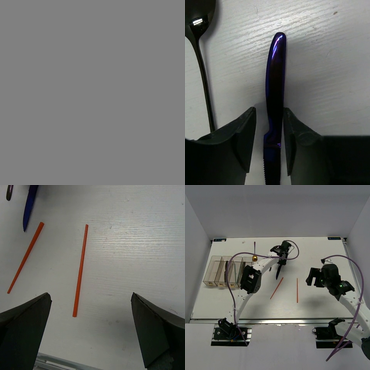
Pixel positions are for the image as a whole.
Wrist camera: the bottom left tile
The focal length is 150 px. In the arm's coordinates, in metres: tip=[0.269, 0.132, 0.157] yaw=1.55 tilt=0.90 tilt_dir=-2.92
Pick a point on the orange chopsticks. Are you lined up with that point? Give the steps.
Orange chopsticks: pixel (80, 270)
Spot straight below the gripper: (116, 287)
Offset right in the picture ≈ -0.071 m
Offset up in the picture ≈ 0.033 m
Picture right, in the arm's axes = (cos(yaw), sin(yaw)) = (cos(1.55), sin(1.55)) = (0.021, 1.000)
Picture up, in the arm's axes = (-sin(yaw), cos(yaw)) = (-1.000, 0.021)
Move = offset right × picture right + offset up × picture up = -0.071 × (0.021, 1.000) + 0.033 × (-1.000, 0.021) = (-0.034, -0.070) m
Target = tip + move = (0.269, 0.132) + (-0.034, -0.070) = (0.235, 0.062) m
Length of the move = √((-0.034)² + (-0.070)²) = 0.078 m
Lined up (within 0.02 m)? 0.078 ≥ 0.02, so no
